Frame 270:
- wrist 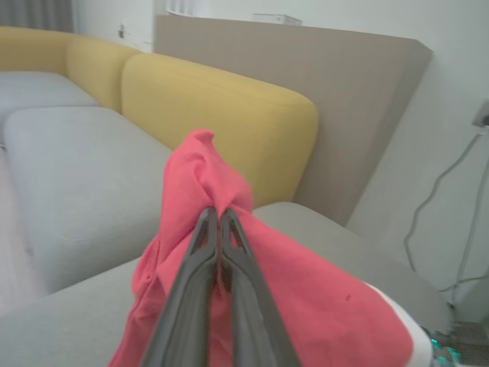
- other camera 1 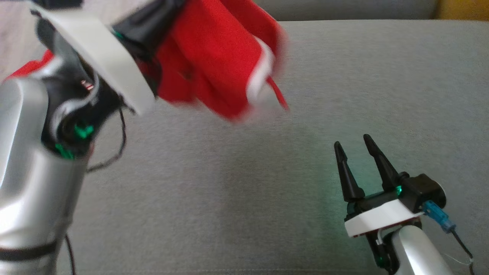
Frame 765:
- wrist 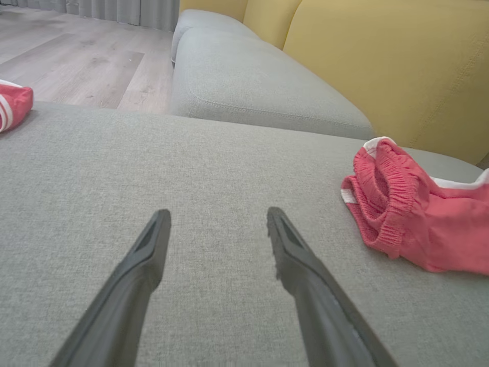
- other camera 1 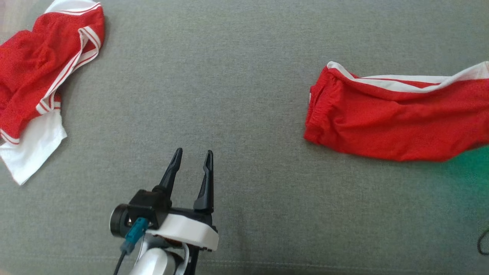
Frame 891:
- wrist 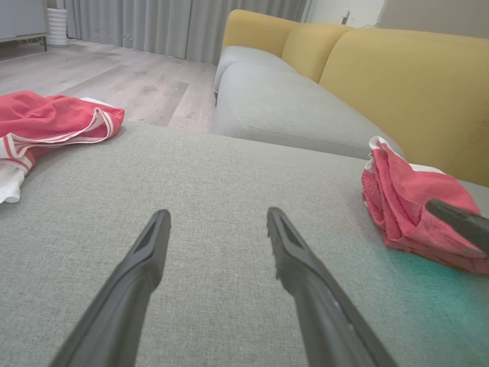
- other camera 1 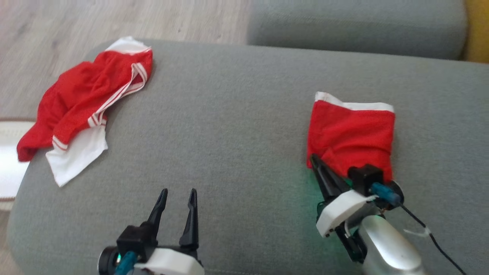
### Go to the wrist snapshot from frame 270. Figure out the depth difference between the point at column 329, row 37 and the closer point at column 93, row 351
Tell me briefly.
That's about 59.9cm.

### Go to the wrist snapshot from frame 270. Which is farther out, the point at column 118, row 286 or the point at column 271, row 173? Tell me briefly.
The farther one is the point at column 271, row 173.

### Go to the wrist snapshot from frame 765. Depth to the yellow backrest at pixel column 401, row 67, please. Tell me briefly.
75.5cm.

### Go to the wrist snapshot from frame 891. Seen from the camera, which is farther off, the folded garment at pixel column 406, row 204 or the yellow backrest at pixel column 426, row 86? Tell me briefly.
the yellow backrest

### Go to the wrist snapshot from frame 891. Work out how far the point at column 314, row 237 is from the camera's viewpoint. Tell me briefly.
The depth is 27.8cm.

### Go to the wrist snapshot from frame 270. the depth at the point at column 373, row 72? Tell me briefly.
I'd estimate 83.9cm.

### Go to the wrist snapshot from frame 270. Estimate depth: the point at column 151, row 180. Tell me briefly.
79.3cm from the camera.

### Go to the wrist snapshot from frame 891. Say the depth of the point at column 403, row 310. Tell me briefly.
23.2cm from the camera.

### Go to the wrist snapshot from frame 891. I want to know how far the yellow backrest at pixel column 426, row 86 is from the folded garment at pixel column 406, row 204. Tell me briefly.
Looks like 76.4cm.

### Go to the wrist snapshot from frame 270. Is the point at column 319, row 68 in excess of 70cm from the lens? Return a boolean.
True

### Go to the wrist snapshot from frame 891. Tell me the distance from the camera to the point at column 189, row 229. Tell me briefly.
Maybe 24.7cm.

